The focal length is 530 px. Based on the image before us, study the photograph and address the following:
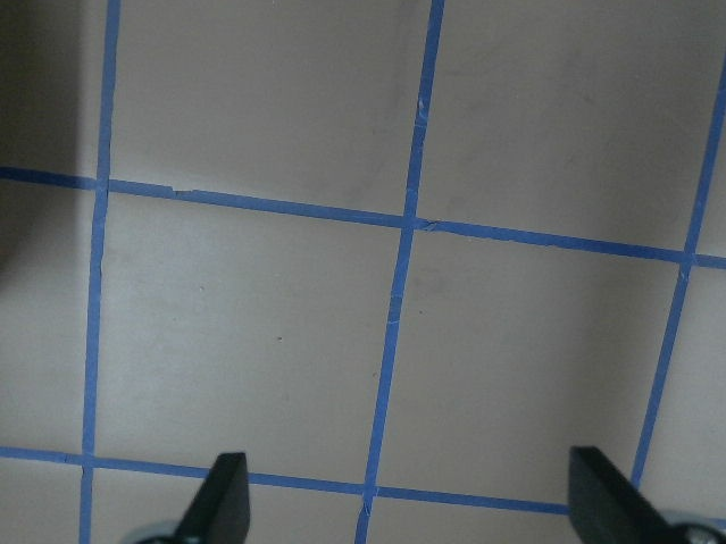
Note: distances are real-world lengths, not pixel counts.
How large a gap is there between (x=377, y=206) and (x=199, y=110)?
16.0cm

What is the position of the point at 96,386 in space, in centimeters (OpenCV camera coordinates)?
(-23.0, 9.9, 45.6)

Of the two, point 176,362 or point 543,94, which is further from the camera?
point 176,362

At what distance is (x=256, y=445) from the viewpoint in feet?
1.536

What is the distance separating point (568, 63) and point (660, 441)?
0.342 meters

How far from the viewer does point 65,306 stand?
443 millimetres

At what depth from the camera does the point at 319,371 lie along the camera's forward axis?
0.458 meters

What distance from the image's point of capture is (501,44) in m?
0.415

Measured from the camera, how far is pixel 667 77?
422 mm

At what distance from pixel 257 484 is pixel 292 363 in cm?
11.8

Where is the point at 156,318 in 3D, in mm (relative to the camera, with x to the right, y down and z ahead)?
(-174, 39, 446)

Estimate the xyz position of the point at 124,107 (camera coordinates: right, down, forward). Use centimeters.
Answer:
(-18.8, -13.0, 41.6)

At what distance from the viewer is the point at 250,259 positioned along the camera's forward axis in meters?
0.440

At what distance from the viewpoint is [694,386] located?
0.469 meters

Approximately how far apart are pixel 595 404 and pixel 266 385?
0.292m

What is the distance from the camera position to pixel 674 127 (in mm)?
429

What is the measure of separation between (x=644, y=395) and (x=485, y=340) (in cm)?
15.4

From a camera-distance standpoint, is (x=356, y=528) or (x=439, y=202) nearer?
(x=439, y=202)

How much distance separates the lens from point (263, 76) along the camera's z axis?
1.361 ft

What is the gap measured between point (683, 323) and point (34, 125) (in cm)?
56.3

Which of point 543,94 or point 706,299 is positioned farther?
point 706,299
